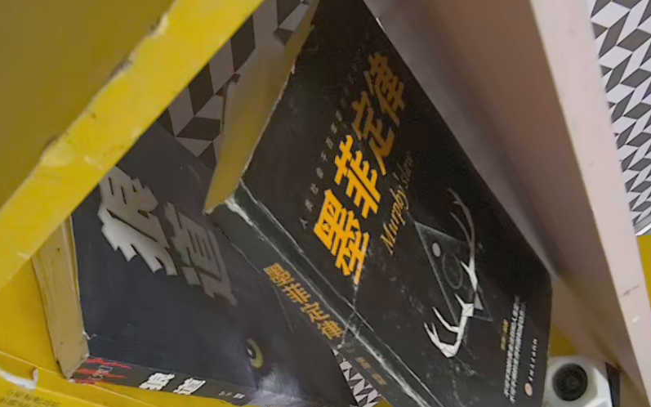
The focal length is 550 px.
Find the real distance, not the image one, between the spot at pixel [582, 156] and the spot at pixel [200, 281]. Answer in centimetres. Approximately 15.5 centimetres
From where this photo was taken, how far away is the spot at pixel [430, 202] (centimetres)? Approximately 25.9 centimetres
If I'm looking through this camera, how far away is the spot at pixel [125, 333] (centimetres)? Approximately 18.5 centimetres
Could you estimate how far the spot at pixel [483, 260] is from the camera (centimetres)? Approximately 28.4 centimetres
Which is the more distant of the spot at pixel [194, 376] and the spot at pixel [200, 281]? The spot at pixel [200, 281]
